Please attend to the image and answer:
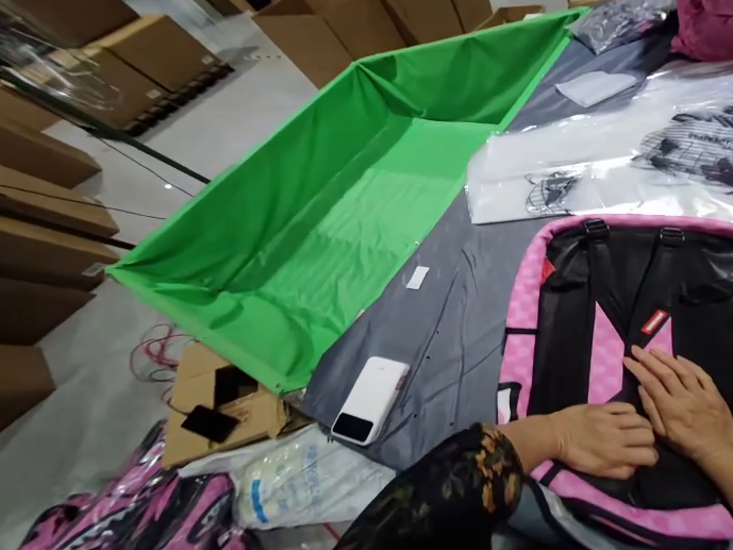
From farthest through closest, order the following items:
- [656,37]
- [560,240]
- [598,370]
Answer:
[656,37] > [560,240] > [598,370]

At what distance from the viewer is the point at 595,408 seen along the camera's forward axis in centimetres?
37.1

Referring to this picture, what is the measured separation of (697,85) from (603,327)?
0.789m

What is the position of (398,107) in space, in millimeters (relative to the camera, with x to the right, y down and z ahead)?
(160, -1340, 1982)

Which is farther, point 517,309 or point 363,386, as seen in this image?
point 363,386

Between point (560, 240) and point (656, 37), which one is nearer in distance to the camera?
point (560, 240)

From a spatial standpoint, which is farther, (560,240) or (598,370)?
(560,240)

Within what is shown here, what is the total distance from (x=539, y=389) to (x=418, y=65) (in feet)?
6.319

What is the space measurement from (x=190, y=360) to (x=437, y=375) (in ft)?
3.756

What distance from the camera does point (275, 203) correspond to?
6.546ft

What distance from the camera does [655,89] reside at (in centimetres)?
54.2

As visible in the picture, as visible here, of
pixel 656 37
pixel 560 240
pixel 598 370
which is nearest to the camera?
pixel 598 370

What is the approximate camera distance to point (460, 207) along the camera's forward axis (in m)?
0.676

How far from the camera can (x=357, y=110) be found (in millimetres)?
1965

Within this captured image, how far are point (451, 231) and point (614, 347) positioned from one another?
0.412 meters

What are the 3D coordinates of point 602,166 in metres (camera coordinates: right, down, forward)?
(0.454, -0.291, 0.537)

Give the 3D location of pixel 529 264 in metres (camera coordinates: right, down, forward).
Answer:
(0.222, -0.016, 0.437)

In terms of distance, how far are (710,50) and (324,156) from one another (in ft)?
6.042

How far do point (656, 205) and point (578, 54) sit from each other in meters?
0.723

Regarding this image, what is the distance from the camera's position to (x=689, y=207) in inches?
16.27

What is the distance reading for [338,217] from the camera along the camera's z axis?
6.246ft

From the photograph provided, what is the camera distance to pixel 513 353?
427 millimetres

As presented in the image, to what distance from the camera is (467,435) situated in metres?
0.322
